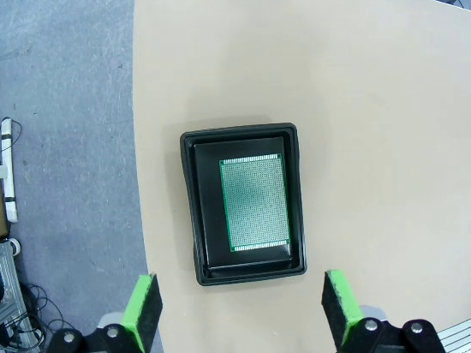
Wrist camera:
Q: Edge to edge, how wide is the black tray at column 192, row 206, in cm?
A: My estimate is 13.3 cm.
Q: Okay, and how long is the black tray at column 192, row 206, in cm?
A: 19.2 cm.
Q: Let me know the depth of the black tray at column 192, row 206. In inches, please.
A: Roughly 14.1 in.
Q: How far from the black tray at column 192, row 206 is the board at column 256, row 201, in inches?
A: That's roughly 3.3 in.
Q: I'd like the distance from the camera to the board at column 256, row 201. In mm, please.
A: It's 394 mm away.
